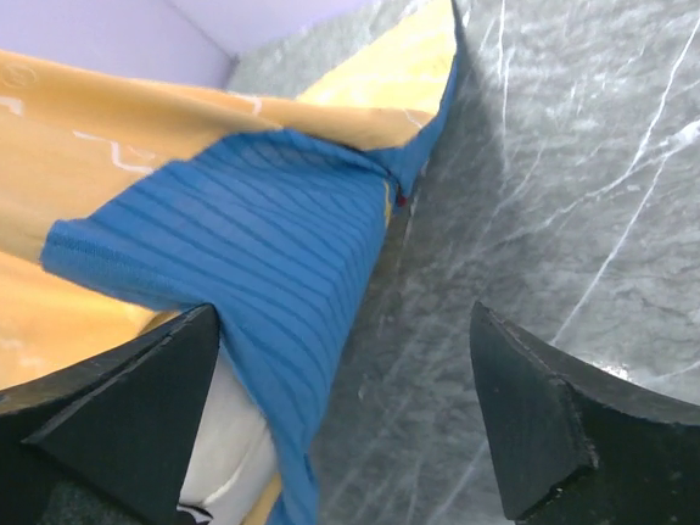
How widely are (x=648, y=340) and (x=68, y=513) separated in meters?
0.341

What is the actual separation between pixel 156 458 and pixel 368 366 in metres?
0.355

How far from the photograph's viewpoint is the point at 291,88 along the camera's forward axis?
73.4 cm

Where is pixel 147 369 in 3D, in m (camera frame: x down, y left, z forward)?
(0.023, 0.043, 0.102)

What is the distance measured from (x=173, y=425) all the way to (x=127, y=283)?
55 millimetres

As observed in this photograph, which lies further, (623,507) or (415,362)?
(415,362)

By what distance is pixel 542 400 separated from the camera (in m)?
0.091

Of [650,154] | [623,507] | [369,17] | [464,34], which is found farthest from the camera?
[369,17]

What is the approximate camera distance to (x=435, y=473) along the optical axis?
37.5 cm

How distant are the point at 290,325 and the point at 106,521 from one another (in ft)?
0.292

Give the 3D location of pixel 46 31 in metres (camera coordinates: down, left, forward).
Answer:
(-0.350, 0.458, 0.718)

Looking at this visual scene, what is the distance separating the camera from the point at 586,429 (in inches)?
2.89

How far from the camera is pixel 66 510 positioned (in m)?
0.076

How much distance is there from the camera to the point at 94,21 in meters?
0.764

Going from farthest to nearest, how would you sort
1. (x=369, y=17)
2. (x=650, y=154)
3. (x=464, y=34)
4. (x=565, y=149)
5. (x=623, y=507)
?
1. (x=369, y=17)
2. (x=464, y=34)
3. (x=565, y=149)
4. (x=650, y=154)
5. (x=623, y=507)

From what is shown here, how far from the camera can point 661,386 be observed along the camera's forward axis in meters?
0.301

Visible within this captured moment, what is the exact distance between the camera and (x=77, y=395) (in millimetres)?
80

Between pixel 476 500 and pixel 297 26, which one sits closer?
pixel 476 500

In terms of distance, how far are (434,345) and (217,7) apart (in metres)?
0.712

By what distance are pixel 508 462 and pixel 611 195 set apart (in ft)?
1.045

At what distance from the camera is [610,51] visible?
0.409 metres

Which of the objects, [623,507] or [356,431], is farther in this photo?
[356,431]

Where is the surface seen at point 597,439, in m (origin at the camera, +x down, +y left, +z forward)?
(0.026, -0.037, 0.070)
